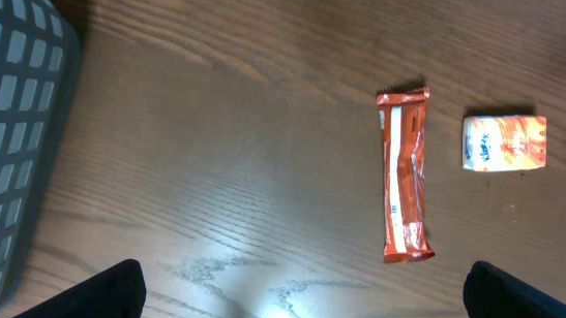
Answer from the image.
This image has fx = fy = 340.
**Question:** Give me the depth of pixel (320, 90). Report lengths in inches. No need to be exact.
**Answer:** About 14 in from the camera.

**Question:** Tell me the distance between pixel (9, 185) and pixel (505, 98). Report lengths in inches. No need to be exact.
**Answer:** About 19 in, straight-line.

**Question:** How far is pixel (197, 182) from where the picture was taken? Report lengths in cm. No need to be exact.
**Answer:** It's 36 cm away.

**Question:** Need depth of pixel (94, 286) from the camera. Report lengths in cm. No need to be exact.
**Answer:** Maybe 8 cm.

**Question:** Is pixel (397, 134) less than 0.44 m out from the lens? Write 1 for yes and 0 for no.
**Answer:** 1

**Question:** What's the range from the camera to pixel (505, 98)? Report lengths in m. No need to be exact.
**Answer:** It's roughly 0.34 m from the lens.

